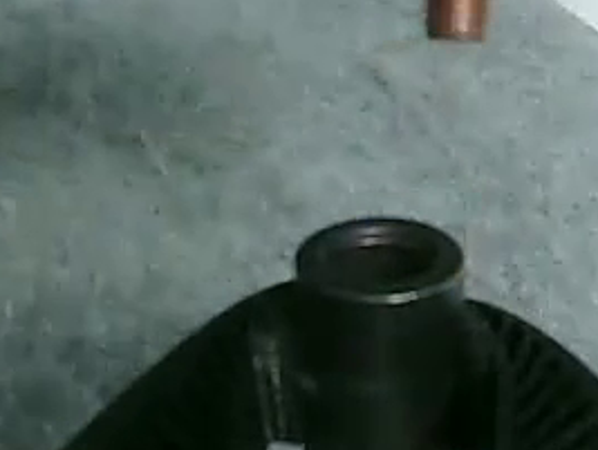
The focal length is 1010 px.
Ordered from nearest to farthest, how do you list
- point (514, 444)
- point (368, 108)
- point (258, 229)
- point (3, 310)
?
point (514, 444) → point (3, 310) → point (258, 229) → point (368, 108)

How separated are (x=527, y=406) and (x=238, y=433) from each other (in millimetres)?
30

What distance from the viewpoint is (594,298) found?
12.95 inches

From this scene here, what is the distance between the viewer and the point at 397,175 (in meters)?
0.34

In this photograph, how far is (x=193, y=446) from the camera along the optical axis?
0.329 feet

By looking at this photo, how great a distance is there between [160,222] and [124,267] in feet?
0.07

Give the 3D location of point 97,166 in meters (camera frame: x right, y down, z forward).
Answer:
(-0.057, -0.017, 0.297)

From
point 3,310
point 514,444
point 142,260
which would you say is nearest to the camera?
point 514,444

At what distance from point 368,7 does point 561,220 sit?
0.439ft

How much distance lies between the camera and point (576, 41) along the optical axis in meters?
0.47

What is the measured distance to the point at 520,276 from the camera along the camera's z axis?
0.33 m

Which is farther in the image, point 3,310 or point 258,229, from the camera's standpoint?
point 258,229

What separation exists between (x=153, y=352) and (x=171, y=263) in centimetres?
3.1

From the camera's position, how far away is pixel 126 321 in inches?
10.23

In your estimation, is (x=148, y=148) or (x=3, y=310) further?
(x=148, y=148)

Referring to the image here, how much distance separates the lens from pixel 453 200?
0.34 meters

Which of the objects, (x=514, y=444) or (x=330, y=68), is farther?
(x=330, y=68)

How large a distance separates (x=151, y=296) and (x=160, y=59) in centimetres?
10.9

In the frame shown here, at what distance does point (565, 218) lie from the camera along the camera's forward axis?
359mm

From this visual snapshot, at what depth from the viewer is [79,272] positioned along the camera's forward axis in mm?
267

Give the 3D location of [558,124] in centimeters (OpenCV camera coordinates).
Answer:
(10.8, -4.1, 40.9)

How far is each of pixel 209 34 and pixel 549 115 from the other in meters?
0.14

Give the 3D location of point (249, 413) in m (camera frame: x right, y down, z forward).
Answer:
(-0.005, 0.019, 0.109)
